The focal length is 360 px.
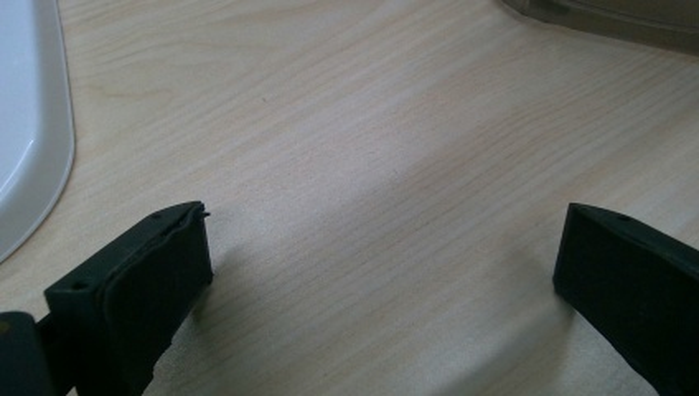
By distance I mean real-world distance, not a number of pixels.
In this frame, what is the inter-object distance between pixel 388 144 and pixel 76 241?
9.9 cm

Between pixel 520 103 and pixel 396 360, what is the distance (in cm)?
9.6

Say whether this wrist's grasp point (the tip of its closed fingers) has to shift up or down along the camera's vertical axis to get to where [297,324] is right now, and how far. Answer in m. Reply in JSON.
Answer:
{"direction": "down", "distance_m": 0.026}

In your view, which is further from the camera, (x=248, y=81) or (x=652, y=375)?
(x=248, y=81)

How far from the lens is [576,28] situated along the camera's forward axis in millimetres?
143

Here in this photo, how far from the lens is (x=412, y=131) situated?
121mm

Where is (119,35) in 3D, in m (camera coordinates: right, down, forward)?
(-0.091, -0.064, 0.140)

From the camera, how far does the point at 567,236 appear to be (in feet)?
0.267

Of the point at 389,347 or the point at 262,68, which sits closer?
the point at 389,347

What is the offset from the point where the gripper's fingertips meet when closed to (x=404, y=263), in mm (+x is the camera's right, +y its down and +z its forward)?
(6, 11, -12)

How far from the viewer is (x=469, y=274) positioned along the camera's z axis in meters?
0.100

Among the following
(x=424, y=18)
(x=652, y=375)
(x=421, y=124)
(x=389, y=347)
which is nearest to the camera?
(x=652, y=375)

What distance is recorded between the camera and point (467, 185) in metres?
0.112

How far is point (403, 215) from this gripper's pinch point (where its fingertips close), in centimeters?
0.9

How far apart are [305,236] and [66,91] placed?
0.103m

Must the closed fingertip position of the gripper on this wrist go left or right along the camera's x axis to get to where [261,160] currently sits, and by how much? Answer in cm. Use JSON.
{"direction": "left", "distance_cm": 3.8}

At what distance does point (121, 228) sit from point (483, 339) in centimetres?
10.7

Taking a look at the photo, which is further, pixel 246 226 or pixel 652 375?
pixel 246 226

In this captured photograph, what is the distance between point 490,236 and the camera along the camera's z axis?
105 mm

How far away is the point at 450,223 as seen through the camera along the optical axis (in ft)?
0.349

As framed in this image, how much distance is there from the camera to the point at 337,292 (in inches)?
3.85

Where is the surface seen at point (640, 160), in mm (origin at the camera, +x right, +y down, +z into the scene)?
(95, -12, 116)

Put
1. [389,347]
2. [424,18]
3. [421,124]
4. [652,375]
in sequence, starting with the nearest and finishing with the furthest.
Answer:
[652,375]
[389,347]
[421,124]
[424,18]

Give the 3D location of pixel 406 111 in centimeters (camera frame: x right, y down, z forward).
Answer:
(2.0, -3.0, 12.4)

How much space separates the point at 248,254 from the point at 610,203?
0.111 m

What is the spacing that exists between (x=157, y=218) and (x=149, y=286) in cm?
1.7

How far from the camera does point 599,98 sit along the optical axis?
0.418 ft
